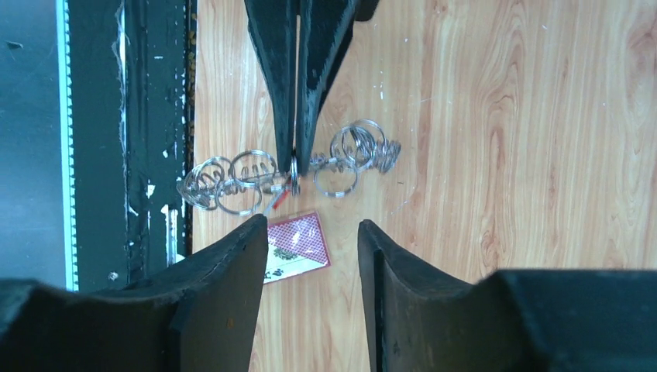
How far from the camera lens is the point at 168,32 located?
1.177 ft

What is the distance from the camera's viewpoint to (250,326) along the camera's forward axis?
118 millimetres

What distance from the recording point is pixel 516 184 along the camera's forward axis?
0.415 m

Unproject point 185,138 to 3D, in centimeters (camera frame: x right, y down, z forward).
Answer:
(-15.8, -5.2, 37.5)

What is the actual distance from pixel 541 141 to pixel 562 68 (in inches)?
3.65

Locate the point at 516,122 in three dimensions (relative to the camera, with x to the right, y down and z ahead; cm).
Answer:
(23.7, -7.7, 40.8)

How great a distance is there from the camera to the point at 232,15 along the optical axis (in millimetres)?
364

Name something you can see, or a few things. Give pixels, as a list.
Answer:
- keyring [205,187]

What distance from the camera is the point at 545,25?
40.2cm

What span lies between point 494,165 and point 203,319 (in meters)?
0.415

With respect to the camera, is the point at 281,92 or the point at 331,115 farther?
the point at 331,115

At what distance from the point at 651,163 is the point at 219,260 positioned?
569 mm

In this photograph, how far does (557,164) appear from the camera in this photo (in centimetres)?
41.9

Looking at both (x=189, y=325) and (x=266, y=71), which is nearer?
(x=189, y=325)

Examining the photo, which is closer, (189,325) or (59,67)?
(189,325)

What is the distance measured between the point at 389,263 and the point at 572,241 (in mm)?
459

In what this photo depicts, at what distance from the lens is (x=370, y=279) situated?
0.106 metres

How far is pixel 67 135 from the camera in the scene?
356 mm
